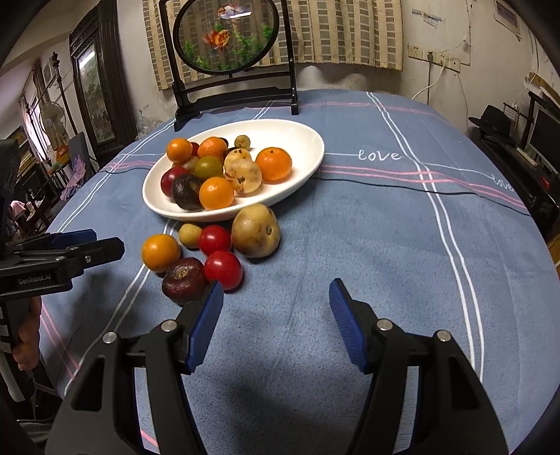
distance camera the spot at pixel (x=268, y=258)
The distance between the camera and the spot at pixel (x=268, y=258) comes out to 18.5 centimetres.
How far is the spot at pixel (x=100, y=313) away from the spot at pixel (x=268, y=258)?
The spot at pixel (x=100, y=313) and the spot at pixel (x=268, y=258) are 18.9 centimetres apart.
what is distance of the spot at pixel (x=100, y=313) to the camera
From where the picture was taken, the spot at pixel (x=100, y=313) is about 15.5 centimetres away.
